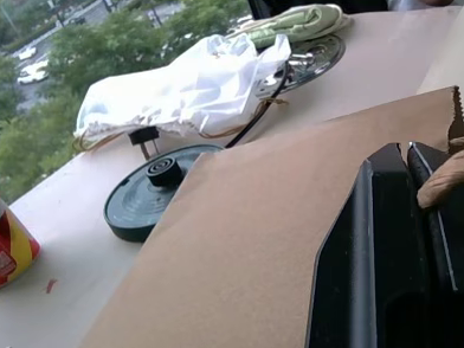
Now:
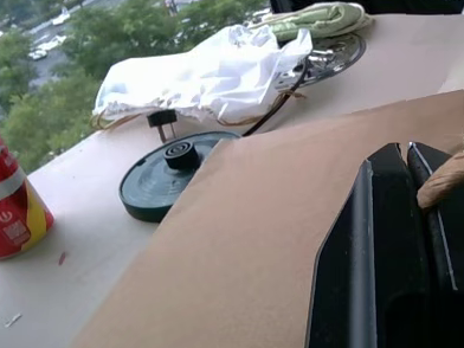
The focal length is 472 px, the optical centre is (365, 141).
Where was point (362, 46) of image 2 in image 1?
[342, 47]
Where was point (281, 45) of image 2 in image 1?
[259, 52]
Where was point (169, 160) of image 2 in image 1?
[152, 177]
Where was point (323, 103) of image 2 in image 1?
[305, 108]
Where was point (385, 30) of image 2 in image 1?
[364, 29]
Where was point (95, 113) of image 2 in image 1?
[76, 134]
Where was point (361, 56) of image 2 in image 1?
[341, 57]
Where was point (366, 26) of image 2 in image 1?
[344, 27]
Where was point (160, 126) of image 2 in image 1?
[142, 143]
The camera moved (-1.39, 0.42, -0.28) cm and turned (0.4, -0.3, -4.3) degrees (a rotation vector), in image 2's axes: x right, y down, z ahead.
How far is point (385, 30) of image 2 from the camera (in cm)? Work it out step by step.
Match in image 1: (364, 29)
Lens distortion: small
Corrected for the turn = (364, 29) rotated by (-0.4, 0.3, 4.3) degrees = (375, 33)
Disparity in x = 375 - 385 = -10 px
Pixels from centre = 375 - 365 = 10 px
Depth = (focal length * move right - pixels from centre * move ahead) / disparity = (472 * (-1.39) - 10 * (-0.28)) / (-10) = (-656.08 - (-2.8)) / (-10) = -653.28 / (-10) = 65.3 cm
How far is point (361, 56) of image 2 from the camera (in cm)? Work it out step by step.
Match in image 1: (341, 57)
Lens distortion: small
Corrected for the turn = (341, 57) rotated by (-0.4, 0.3, 4.3) degrees = (350, 59)
Disparity in x = 350 - 361 = -11 px
Pixels from centre = 350 - 365 = -15 px
Depth = (focal length * move right - pixels from centre * move ahead) / disparity = (472 * (-1.39) - (-15) * (-0.28)) / (-11) = (-656.08 - 4.2) / (-11) = -660.28 / (-11) = 60.0 cm
